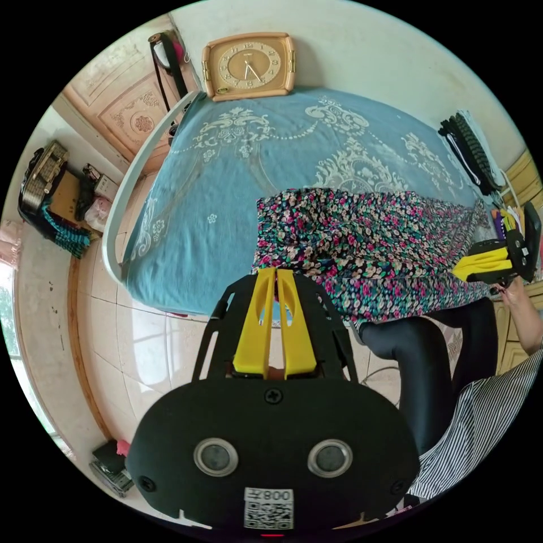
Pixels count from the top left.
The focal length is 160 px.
Give the 3D distance separating the blue bed located at x=226, y=169 and the surface at x=220, y=207. Measure in metres.

0.161 meters.

What is the true 3D distance from the surface at x=163, y=205 to the surface at x=147, y=311, in metres?

1.141 meters.

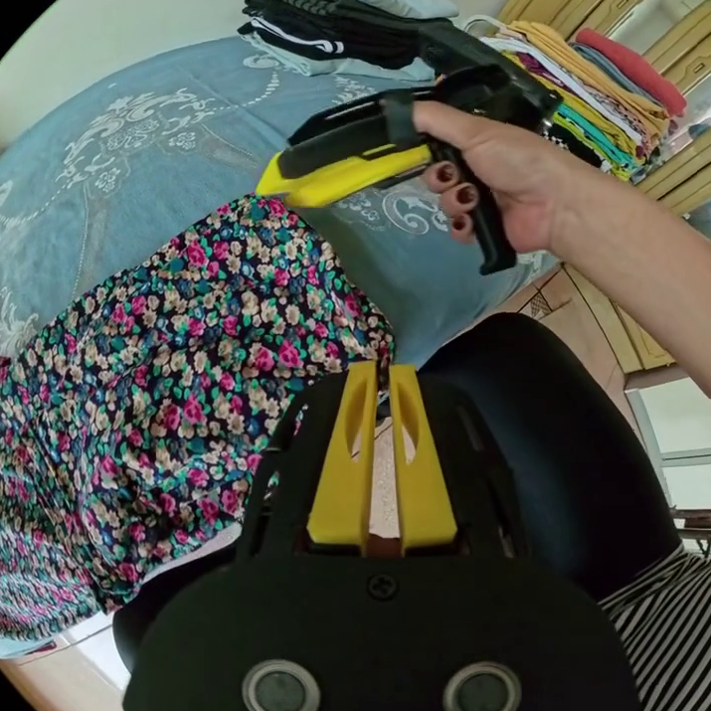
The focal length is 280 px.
Give the 3D distance separating the floral pants located at x=140, y=387 and the surface at x=189, y=362. Measure in metres.

0.054 meters.

What is the true 3D distance from the surface at x=348, y=296 to the surface at x=433, y=528, in metres?

0.240 meters.

